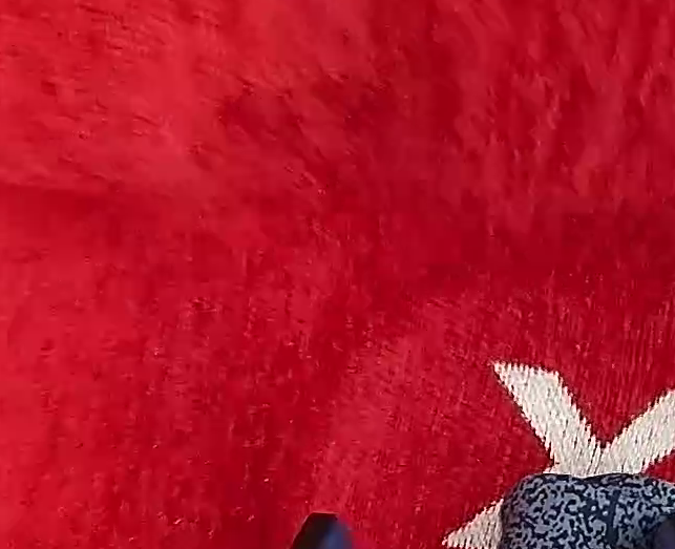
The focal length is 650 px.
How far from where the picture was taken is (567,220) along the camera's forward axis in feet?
0.427

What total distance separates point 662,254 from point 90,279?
146 millimetres

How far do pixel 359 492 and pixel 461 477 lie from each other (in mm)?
25

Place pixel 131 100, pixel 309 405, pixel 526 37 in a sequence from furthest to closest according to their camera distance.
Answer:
pixel 309 405 > pixel 131 100 > pixel 526 37

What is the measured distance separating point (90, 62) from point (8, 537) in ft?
0.392

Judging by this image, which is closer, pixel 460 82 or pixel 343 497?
pixel 460 82

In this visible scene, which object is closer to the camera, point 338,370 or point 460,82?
point 460,82

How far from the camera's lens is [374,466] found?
15.2 cm

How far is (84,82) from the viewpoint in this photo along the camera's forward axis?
0.122 m

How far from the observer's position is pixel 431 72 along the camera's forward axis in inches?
3.95

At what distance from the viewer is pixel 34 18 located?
0.109m

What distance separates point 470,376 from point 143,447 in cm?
8.5

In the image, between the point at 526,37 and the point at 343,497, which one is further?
the point at 343,497

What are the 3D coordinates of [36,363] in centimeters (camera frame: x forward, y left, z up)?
(16.7, 8.5, -2.1)

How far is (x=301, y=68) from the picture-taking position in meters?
0.107

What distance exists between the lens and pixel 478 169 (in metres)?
0.121

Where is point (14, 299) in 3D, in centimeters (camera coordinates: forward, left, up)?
(17.3, 9.5, -0.4)

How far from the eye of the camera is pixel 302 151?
128 mm

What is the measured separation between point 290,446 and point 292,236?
0.051 m

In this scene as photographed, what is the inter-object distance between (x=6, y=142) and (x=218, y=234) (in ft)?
0.204

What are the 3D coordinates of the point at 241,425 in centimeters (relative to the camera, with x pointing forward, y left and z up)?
(15.9, 2.5, -3.7)

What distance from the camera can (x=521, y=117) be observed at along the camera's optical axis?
10.5 centimetres

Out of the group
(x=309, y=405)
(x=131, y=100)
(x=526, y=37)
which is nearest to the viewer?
(x=526, y=37)
